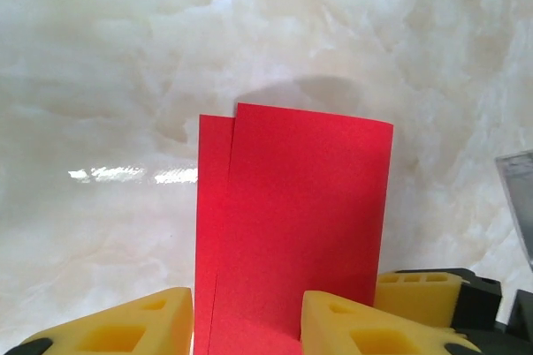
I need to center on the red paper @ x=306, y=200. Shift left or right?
right

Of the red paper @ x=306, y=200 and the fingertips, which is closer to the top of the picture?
the red paper @ x=306, y=200

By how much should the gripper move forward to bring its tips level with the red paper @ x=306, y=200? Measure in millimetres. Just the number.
61

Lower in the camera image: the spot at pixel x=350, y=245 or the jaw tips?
the jaw tips

